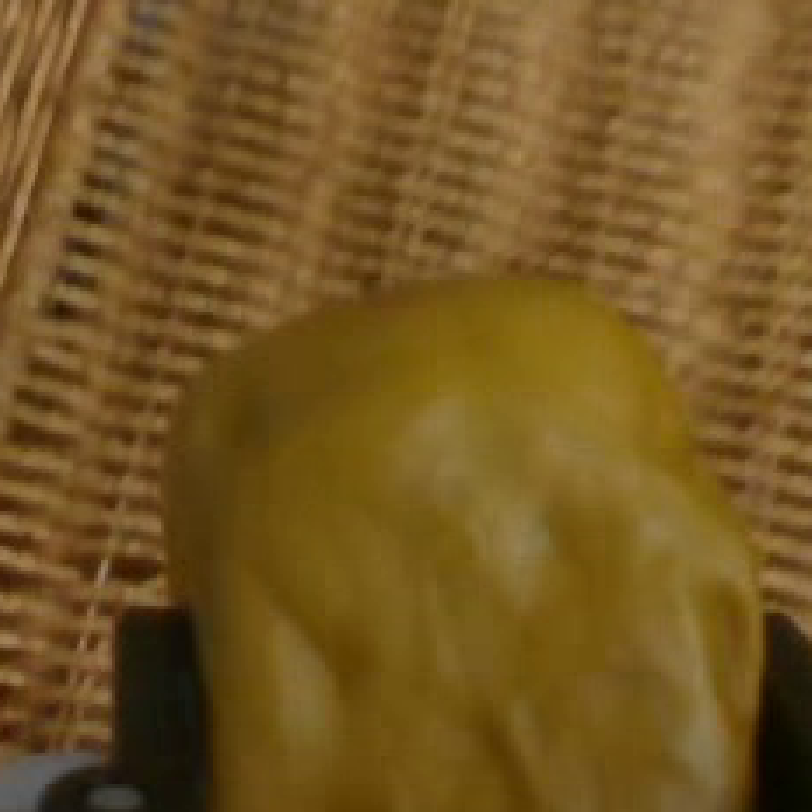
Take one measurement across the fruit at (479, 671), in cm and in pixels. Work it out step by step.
True size: about 4.2 cm
Edge pixels: (205, 698), (766, 644)
Size in the image = sqrt((766 - 205)^2 + (698 - 644)^2) = 564 px
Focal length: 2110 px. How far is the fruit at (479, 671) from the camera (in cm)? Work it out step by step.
Depth = focal length * true size / size in the image = 2110 * 4.2 / 564 = 15.7 cm
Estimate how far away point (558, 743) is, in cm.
15.2
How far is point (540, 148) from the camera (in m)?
0.338
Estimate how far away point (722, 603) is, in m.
0.156
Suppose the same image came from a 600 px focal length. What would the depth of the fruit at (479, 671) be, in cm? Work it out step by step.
Depth = focal length * true size / size in the image = 600 * 4.2 / 564 = 4.5 cm
